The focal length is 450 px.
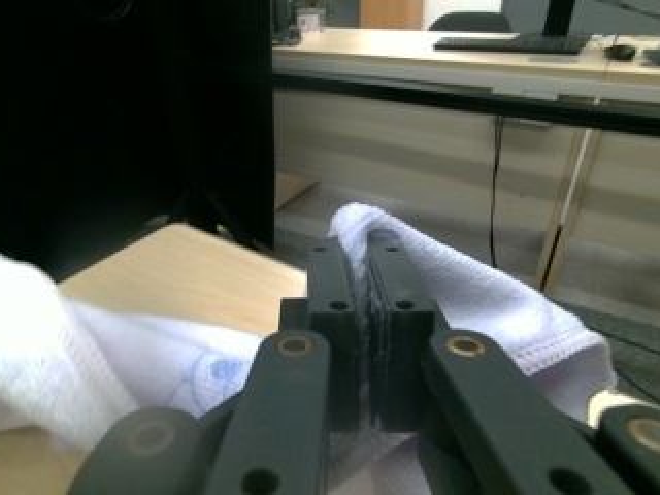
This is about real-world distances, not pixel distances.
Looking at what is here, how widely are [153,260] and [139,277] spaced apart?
0.135ft

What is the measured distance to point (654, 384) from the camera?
4.132ft

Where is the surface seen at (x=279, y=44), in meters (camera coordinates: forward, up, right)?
(1.580, 0.722, -0.180)

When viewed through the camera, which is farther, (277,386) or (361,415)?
(361,415)

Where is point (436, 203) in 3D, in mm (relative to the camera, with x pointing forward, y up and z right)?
(1596, 157, 373)

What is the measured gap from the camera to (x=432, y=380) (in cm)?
6.8

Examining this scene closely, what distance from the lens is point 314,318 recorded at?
0.258 ft

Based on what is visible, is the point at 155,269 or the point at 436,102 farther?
the point at 436,102

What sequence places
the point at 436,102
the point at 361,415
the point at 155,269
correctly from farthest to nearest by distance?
1. the point at 436,102
2. the point at 155,269
3. the point at 361,415

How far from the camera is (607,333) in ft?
4.648

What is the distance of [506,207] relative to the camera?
1.477 metres

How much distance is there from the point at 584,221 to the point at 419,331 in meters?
1.513

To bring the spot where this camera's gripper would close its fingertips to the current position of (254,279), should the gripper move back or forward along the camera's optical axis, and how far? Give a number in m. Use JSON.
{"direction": "forward", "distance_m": 0.480}

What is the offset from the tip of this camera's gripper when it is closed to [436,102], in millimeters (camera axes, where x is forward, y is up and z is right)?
(892, 330, 231)

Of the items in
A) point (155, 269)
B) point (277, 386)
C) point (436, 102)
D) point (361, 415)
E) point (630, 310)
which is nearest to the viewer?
point (277, 386)

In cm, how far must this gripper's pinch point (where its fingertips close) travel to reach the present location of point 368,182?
160.0

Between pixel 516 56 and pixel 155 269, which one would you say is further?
pixel 516 56

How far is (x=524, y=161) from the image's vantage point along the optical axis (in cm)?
137.3

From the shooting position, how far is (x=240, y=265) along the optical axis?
2.036ft

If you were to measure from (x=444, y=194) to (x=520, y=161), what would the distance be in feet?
0.893

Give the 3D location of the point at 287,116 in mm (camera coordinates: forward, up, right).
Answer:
(1700, 499, -162)

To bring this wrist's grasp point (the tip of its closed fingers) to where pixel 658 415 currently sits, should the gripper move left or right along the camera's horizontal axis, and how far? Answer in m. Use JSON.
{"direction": "right", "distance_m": 0.037}

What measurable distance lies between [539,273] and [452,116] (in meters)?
0.609

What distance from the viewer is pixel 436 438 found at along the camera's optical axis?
0.238 feet

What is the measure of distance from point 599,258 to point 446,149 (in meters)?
0.782

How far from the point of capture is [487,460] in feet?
0.168

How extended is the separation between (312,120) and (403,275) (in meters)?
1.645
